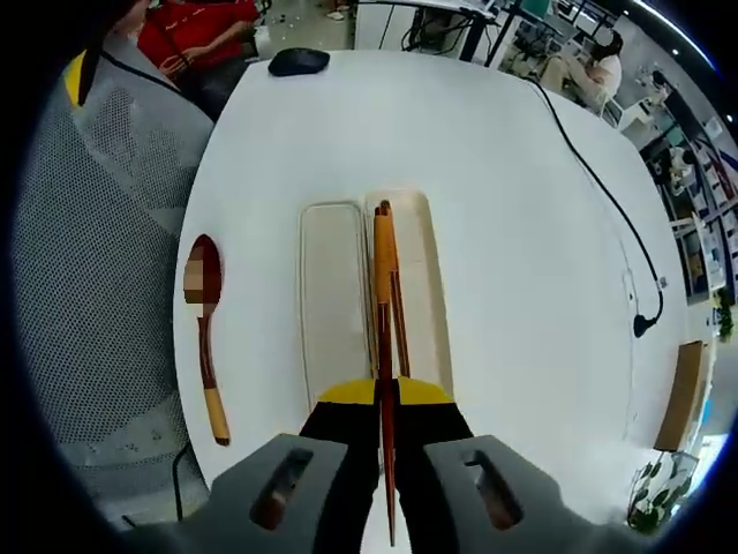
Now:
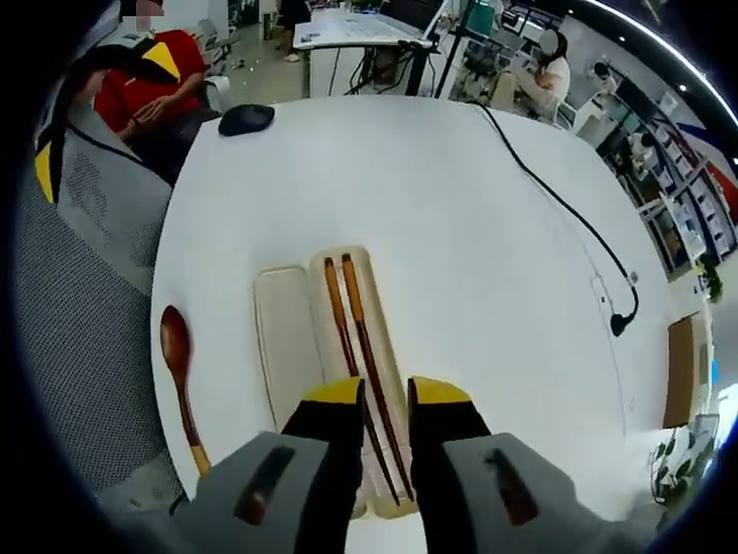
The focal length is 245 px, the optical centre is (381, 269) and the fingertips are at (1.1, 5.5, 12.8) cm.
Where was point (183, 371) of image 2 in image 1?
[211, 302]
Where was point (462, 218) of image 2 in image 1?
[516, 187]
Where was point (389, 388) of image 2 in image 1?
[433, 344]
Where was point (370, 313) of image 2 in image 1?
[423, 262]
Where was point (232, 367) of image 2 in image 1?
[265, 305]
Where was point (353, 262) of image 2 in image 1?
[410, 207]
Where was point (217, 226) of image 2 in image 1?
[263, 158]
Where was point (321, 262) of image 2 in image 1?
[374, 205]
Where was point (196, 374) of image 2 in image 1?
[222, 310]
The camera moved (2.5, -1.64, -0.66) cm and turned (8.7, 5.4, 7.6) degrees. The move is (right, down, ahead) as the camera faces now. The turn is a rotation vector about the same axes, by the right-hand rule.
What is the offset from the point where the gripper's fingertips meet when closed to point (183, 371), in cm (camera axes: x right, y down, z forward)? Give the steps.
In image 1: (211, 302)
Lens distortion: too large to triangulate
Estimated depth ≈ 15.0 cm
Right of the camera ≈ -17.6 cm
Down from the camera ≈ 9.0 cm
Offset = (right, down, depth) - fingertips = (-17.6, 9.0, 15.0) - (1.1, 5.5, 12.8) = (-18.7, 3.5, 2.2) cm
Would the fingertips close on that exact spot? no
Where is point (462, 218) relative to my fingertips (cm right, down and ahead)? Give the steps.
In image 1: (516, 187)
Lens distortion: too large to triangulate
Estimated depth ≈ 27.2 cm
Right of the camera ≈ 9.6 cm
Down from the camera ≈ -6.0 cm
Offset = (right, down, depth) - fingertips = (9.6, -6.0, 27.2) - (1.1, 5.5, 12.8) = (8.5, -11.5, 14.4) cm
Would the fingertips close on that exact spot? no
